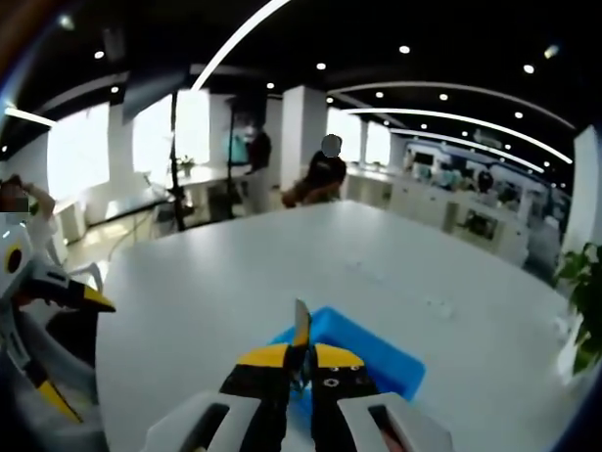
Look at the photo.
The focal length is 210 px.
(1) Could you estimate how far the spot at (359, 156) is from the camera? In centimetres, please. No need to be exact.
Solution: Approx. 528 cm
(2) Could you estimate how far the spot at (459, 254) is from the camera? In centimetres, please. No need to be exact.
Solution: Approx. 57 cm
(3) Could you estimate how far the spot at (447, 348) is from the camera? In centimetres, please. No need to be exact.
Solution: Approx. 24 cm
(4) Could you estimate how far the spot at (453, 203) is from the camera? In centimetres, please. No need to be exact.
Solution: Approx. 210 cm
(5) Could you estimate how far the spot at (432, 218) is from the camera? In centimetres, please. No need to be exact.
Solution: Approx. 207 cm
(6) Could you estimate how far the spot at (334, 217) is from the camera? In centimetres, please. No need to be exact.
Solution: Approx. 85 cm
